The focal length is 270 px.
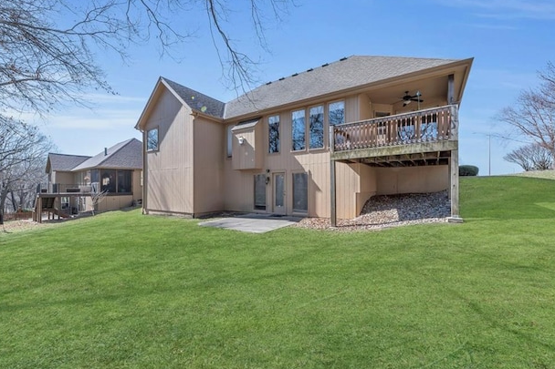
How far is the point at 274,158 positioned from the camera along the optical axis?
39.0ft

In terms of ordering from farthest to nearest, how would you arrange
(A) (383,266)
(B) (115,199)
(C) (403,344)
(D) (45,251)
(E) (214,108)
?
(B) (115,199)
(E) (214,108)
(D) (45,251)
(A) (383,266)
(C) (403,344)

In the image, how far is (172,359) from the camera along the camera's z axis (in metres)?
2.46

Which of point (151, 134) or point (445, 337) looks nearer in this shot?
point (445, 337)

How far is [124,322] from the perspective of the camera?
3186 millimetres

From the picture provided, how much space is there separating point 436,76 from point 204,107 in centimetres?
1006

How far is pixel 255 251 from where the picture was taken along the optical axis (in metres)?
5.98

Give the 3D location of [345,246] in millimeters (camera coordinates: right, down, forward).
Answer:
(1551, 1414, 6033)

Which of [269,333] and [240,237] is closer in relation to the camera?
[269,333]

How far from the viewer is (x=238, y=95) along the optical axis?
16.2ft

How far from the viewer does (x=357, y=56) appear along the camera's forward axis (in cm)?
1235

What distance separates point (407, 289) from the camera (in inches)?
144

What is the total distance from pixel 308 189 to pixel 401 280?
704cm

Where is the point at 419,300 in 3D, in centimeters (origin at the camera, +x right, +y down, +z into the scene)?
(180, 147, 334)

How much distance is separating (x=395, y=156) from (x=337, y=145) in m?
1.87

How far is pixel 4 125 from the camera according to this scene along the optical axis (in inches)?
260

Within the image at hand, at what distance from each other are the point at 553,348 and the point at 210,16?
18.1 feet

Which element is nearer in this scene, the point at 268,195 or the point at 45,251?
the point at 45,251

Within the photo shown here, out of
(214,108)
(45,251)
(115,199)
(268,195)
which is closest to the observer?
(45,251)

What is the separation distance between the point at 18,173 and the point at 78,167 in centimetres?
1405

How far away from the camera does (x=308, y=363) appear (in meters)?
2.32

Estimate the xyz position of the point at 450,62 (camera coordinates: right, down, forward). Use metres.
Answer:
(5.01, -3.54, 7.71)

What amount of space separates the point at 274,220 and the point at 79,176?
26.0 m
